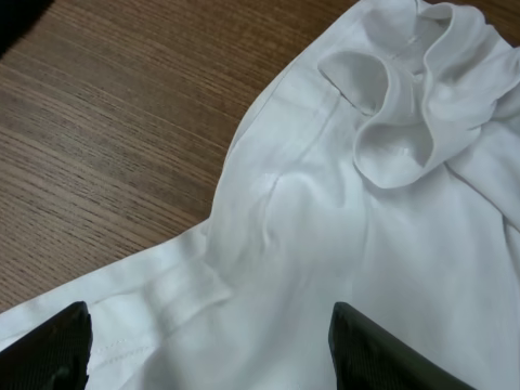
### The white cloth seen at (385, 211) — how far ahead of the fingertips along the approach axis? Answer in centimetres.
6.4 centimetres.

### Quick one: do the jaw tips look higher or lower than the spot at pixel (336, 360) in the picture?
Higher.

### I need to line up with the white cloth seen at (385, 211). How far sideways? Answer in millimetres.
Right by 75 millimetres.

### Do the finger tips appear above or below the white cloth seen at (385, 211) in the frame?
Below.

